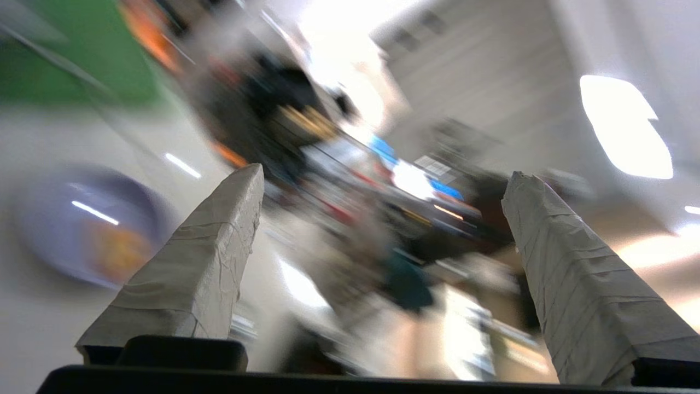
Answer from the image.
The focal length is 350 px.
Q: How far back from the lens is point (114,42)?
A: 73.4 cm from the camera.
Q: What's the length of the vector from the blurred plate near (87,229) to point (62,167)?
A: Around 11.0 cm.
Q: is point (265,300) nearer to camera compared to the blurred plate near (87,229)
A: Nope
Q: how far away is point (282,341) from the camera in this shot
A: I'd estimate 78.2 cm.
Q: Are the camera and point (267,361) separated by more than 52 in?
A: Nope
